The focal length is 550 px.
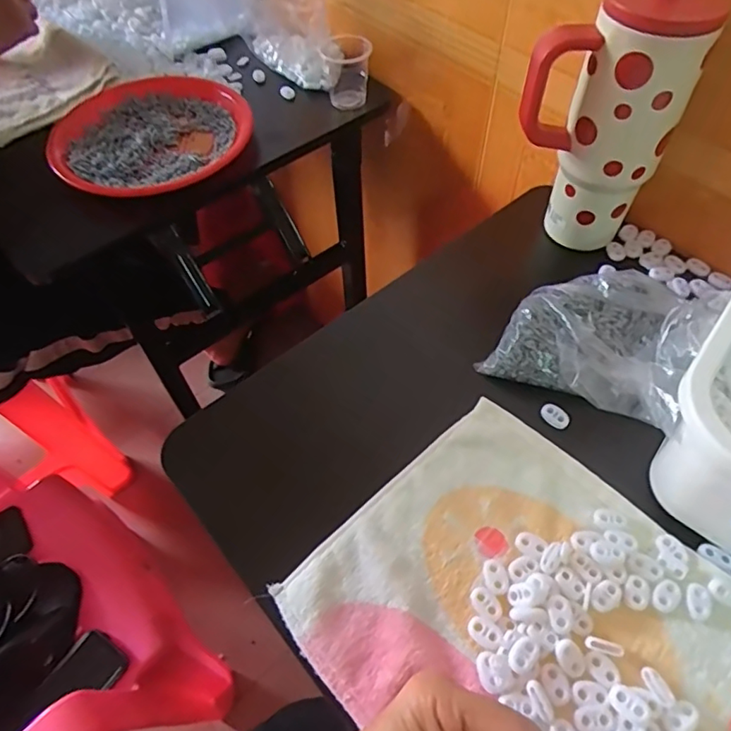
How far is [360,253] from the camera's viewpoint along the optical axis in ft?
3.066

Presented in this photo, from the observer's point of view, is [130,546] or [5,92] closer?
[5,92]

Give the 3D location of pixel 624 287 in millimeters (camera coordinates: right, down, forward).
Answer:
(212, -64, 452)

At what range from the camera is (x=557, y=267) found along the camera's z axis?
0.577 m

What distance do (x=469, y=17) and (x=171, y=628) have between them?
0.850 m

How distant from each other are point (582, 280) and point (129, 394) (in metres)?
1.201

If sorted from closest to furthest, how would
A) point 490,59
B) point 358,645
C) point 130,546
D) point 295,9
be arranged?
point 358,645, point 490,59, point 295,9, point 130,546

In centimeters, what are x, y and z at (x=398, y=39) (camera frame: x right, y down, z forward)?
(4.2, -42.1, 71.1)

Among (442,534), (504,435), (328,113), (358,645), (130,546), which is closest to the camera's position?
(358,645)

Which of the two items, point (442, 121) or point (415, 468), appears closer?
point (415, 468)

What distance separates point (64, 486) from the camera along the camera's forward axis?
93.0cm

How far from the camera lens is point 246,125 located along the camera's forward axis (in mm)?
673

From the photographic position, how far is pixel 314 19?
694 millimetres

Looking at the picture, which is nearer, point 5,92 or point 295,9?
point 295,9

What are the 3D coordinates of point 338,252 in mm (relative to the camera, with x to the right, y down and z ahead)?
(-45, -189, 916)

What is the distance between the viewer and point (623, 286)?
1.487 ft

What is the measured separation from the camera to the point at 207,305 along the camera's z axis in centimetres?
80.0

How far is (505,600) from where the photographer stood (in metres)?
0.358

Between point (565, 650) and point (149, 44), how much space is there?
2.932ft

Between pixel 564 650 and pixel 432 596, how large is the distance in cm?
8.4

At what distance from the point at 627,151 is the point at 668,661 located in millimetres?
376

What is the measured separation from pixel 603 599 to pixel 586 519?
2.12 inches

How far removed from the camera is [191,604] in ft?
3.647
